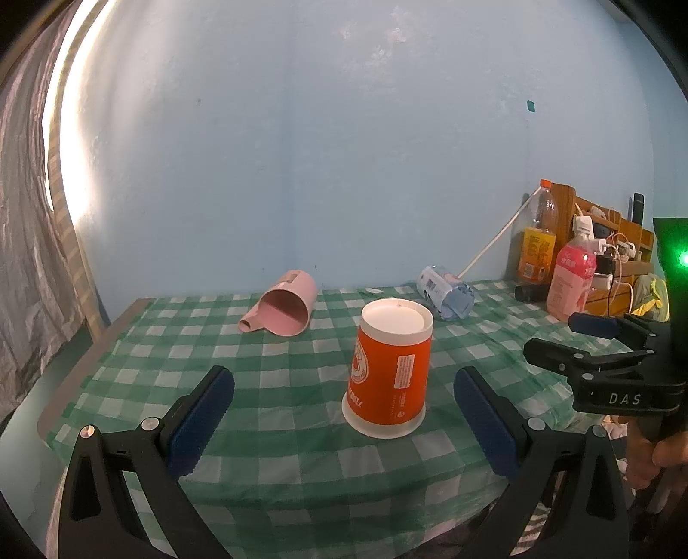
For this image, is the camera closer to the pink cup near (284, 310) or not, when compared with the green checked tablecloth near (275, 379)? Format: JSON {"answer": false}
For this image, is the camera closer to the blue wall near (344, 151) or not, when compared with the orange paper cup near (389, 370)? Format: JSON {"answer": false}
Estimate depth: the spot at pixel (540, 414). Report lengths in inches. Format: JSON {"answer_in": 8.4}
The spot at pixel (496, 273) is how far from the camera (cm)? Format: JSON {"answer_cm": 59.1}
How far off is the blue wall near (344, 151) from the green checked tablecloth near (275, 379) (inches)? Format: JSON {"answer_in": 15.6}
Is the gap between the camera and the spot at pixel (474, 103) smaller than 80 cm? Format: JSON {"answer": true}
